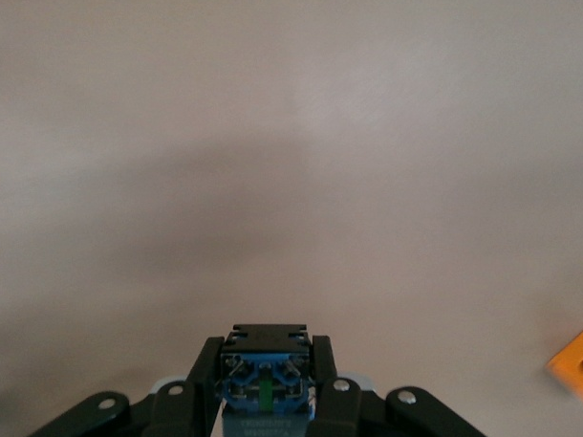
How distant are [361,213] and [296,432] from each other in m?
0.31

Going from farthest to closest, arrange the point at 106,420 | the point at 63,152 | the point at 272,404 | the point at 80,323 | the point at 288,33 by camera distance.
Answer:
the point at 80,323
the point at 63,152
the point at 288,33
the point at 272,404
the point at 106,420

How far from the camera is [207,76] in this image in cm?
40.2

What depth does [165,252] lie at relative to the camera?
45.2cm

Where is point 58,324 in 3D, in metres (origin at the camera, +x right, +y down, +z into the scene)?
(-0.302, 0.138, 0.476)

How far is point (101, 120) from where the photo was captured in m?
0.41

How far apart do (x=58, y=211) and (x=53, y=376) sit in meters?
0.23

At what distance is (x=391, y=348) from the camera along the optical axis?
1.566 ft

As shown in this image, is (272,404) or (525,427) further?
(525,427)

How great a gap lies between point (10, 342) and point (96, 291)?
143 millimetres

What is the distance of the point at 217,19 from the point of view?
388mm

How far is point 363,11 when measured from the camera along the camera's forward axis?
0.39 meters

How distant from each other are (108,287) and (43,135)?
19.5 centimetres

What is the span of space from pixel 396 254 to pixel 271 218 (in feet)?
0.51

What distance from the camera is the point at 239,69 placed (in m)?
0.40

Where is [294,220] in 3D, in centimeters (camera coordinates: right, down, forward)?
(0.4, 0.2, 43.9)

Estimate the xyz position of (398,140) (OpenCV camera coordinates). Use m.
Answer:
(0.120, -0.088, 0.416)

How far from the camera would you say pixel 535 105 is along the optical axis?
404mm

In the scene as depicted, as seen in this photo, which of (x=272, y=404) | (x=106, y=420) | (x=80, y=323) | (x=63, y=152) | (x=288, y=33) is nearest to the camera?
(x=106, y=420)

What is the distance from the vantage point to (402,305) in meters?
0.46

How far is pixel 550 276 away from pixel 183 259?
45.1 centimetres

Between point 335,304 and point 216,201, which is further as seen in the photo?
point 335,304
